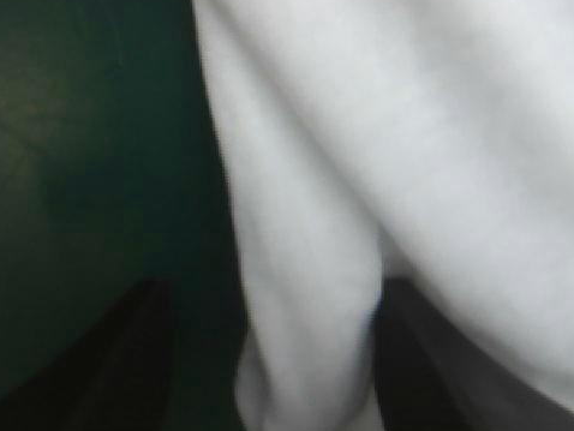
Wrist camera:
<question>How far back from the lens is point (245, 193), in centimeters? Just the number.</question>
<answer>10.1</answer>
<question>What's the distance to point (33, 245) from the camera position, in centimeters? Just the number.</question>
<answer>11.5</answer>
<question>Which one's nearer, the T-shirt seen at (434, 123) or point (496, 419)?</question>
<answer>point (496, 419)</answer>
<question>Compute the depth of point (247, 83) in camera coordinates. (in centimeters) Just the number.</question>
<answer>9.5</answer>
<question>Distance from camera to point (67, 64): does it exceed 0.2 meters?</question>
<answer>No</answer>
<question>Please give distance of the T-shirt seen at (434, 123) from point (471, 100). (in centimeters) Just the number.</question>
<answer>0.7</answer>
